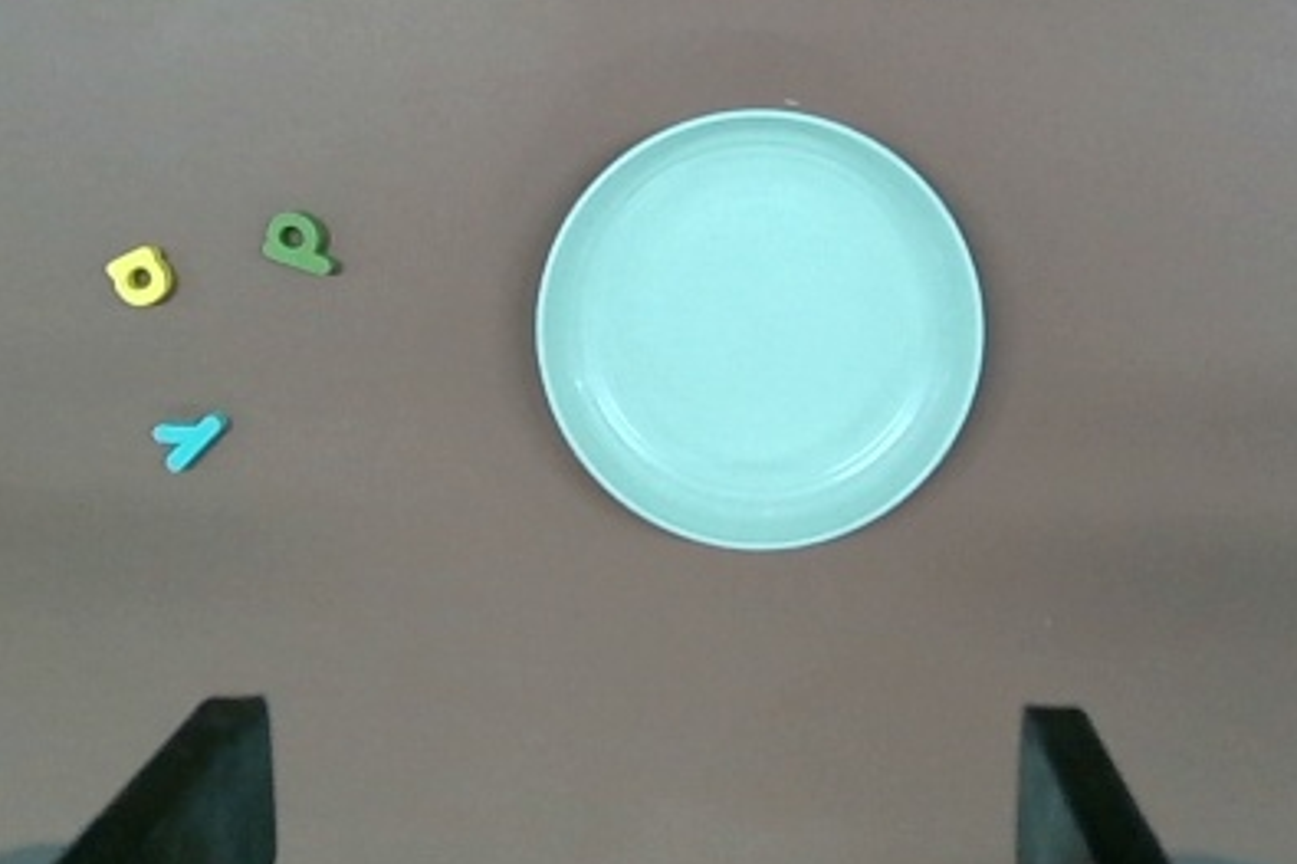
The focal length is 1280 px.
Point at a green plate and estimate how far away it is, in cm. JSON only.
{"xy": [756, 313], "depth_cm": 58.4}
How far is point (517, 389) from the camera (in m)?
0.598
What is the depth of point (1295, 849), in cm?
61.6
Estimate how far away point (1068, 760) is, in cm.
13.1
